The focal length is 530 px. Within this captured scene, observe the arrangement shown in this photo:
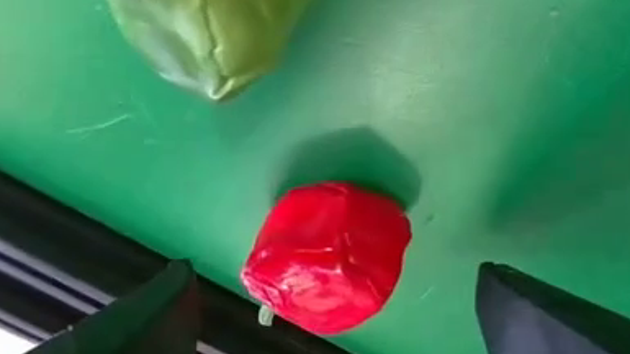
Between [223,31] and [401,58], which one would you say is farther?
[401,58]

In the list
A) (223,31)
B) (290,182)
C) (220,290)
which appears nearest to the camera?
(223,31)

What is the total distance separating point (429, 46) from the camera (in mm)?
88

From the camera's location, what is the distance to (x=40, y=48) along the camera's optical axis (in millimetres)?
109

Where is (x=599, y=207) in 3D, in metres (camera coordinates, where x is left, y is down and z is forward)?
(-0.054, 0.006, 0.102)

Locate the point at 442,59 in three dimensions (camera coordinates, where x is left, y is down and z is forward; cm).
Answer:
(-2.1, -1.9, 8.9)

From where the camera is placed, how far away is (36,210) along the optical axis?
14.5 centimetres

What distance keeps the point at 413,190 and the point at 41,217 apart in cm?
10.3

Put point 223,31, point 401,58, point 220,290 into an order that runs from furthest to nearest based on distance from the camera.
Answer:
point 220,290 > point 401,58 > point 223,31

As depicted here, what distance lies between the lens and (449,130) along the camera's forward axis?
9.9 centimetres

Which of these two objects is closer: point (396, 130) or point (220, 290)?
point (396, 130)

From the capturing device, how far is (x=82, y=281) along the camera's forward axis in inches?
5.66

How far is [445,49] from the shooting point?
0.088 metres

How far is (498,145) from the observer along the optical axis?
3.86 inches

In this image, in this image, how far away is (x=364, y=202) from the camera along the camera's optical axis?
109 millimetres

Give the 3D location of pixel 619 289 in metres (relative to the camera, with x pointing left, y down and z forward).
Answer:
(-0.066, 0.024, 0.117)

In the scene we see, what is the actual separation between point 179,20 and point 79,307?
11.9 centimetres

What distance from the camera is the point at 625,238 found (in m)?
0.106

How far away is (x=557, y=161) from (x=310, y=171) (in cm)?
4.8

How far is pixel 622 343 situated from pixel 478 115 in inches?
1.67

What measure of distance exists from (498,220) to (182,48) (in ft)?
0.241

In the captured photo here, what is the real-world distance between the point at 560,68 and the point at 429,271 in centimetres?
6.0

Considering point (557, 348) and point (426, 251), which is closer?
point (557, 348)
